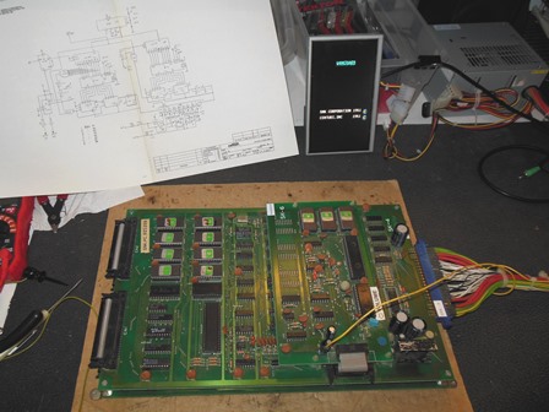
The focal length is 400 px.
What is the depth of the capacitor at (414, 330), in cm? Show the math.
Edge pixels: (403, 329), (426, 329)
True span ≈ 2.3 cm
Apparent span = 426 − 403 = 23 px
Depth = focal length × true span / apparent span = 400 × 2.3 / 23 = 40.0 cm
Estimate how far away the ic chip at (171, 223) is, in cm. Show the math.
Edge pixels: (156, 224), (184, 222)
True span ≈ 3.4 cm
Apparent span = √((184 − 156)² + (224 − 222)²) = 28 px
Depth = focal length × true span / apparent span = 400 × 3.4 / 28 = 48.6 cm
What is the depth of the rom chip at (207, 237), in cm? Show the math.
Edge pixels: (194, 237), (221, 237)
True span ≈ 3.3 cm
Apparent span = 221 − 194 = 27 px
Depth = focal length × true span / apparent span = 400 × 3.3 / 27 = 48.9 cm
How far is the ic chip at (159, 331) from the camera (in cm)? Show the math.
Edge pixels: (146, 331), (171, 331)
True span ≈ 2.7 cm
Apparent span = 171 − 146 = 25 px
Depth = focal length × true span / apparent span = 400 × 2.7 / 25 = 43.2 cm
